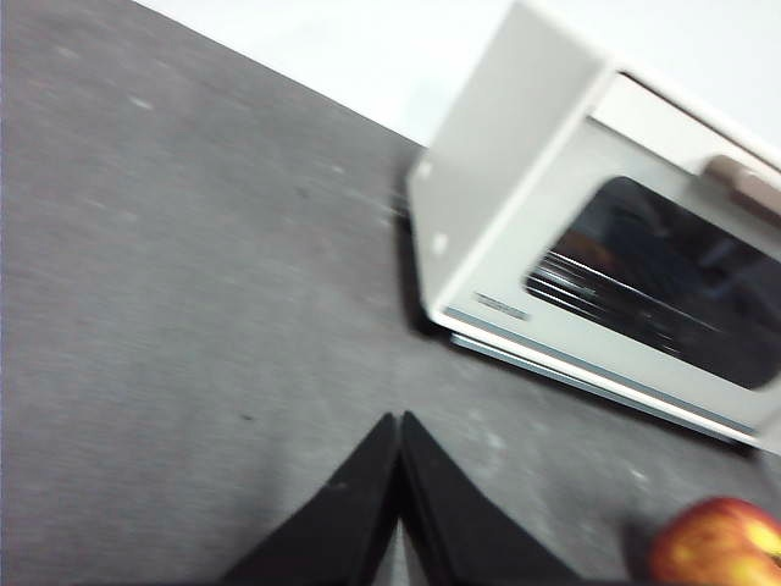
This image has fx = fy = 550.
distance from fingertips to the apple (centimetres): 24.3
